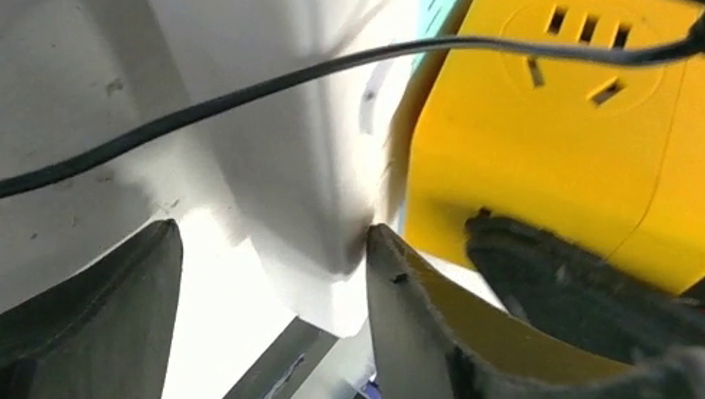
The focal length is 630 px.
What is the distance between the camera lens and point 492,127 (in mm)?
120

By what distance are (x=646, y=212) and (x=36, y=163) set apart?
0.11 meters

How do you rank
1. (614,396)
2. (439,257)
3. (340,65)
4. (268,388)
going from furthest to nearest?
(268,388)
(439,257)
(340,65)
(614,396)

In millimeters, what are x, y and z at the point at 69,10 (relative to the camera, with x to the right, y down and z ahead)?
(-45, -30, 94)

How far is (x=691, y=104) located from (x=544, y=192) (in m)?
0.03

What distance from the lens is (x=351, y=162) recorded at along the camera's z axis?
0.11 meters

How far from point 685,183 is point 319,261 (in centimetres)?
7.5

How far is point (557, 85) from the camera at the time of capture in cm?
12.4

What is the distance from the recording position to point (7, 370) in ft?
0.20

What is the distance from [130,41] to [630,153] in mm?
94

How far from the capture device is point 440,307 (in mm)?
94

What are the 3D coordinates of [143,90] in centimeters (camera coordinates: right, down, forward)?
(-4.2, -2.2, 12.2)

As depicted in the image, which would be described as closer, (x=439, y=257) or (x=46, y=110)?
(x=46, y=110)

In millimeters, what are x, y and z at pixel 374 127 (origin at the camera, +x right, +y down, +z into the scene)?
(4, -13, 111)

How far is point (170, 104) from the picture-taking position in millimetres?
132

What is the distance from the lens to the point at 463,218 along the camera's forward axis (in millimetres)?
138

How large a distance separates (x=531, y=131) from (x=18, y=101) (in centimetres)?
9.1

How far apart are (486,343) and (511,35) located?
7.3cm

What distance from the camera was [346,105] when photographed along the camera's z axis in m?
0.10

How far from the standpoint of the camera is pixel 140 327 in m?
0.10

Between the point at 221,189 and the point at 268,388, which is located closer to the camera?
the point at 221,189

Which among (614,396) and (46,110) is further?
(46,110)

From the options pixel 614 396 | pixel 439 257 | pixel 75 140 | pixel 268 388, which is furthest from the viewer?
pixel 268 388
